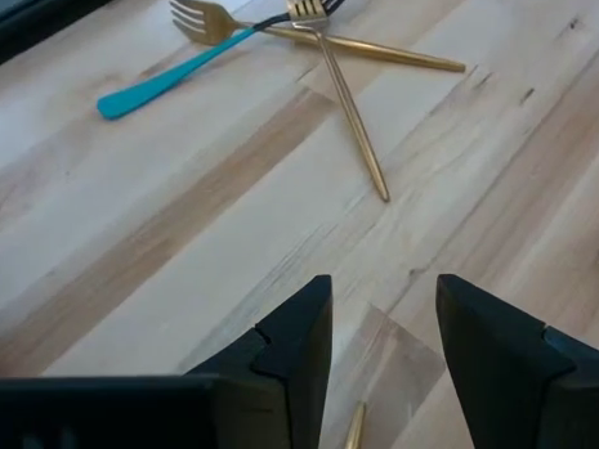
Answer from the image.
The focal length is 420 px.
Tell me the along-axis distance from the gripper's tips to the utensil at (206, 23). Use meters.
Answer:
0.218 meters
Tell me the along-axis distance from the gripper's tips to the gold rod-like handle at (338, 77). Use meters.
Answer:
0.176 meters
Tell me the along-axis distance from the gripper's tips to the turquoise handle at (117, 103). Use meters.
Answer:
0.178 meters
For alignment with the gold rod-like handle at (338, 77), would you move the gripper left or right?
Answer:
left
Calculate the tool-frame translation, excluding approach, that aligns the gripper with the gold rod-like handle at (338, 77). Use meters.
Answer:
left 0.016 meters, up 0.051 meters
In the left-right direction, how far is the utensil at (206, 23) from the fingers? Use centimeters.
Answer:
left 10.7 centimeters
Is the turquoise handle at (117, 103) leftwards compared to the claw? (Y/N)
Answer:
Y
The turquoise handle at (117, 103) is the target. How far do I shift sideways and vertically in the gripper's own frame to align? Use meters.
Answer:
left 0.157 meters, up 0.036 meters
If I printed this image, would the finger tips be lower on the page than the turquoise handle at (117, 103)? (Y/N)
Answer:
Y
